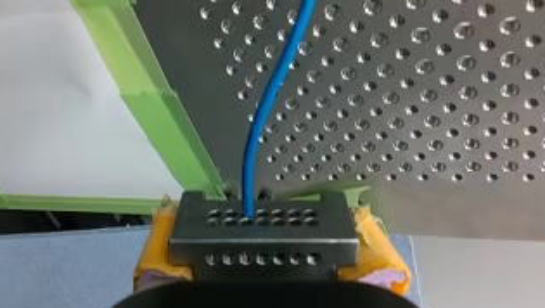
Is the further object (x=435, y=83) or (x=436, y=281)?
(x=436, y=281)

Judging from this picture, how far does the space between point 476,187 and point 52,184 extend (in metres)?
0.374

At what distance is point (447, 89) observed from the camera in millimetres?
287

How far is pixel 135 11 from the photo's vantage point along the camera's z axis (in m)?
0.299

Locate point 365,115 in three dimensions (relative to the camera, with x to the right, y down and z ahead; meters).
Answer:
(0.056, -0.023, 0.315)

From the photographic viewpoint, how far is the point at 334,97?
31.1 cm

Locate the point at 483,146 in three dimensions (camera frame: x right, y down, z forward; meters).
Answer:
(0.124, -0.005, 0.312)

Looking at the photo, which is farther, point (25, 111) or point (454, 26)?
point (25, 111)

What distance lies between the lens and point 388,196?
370 millimetres

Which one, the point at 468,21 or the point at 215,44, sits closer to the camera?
the point at 468,21

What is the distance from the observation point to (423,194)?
359 mm

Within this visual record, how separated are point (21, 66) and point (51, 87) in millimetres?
24

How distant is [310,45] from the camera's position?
0.955 feet

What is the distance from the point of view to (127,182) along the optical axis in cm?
44.9

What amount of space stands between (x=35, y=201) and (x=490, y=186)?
431mm

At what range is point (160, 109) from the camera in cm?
36.0

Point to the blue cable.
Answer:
[260, 108]

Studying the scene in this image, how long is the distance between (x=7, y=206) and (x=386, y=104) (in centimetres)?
44.4
